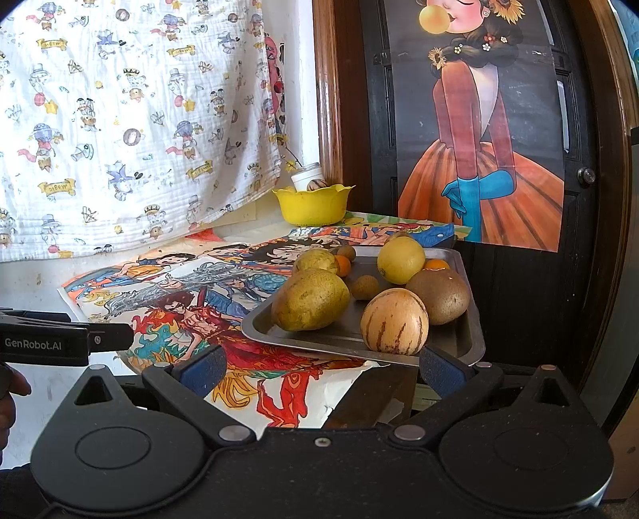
**Question:** does the spot at pixel (548, 198) exceed 300 mm in distance from the camera
Yes or no?
**Answer:** yes

**Question:** Report the depth value at the spot at pixel (391, 271). [mm] Digits only.
**Answer:** 333

**Question:** Hey, which is nearer the camera, the spot at pixel (155, 163) or the spot at pixel (316, 91)?
**Answer:** spot at pixel (155, 163)

**Question:** Say the depth of the spot at pixel (430, 249). [mm] Digits only.
**Answer:** 442

**Question:** Given the spot at pixel (450, 300) and the spot at pixel (553, 164), return the one closer to the camera.
**Answer:** spot at pixel (450, 300)

**Question:** Find the distance between the spot at pixel (553, 164) and the spot at pixel (391, 271). [mm] Digits only.
**Answer:** 839

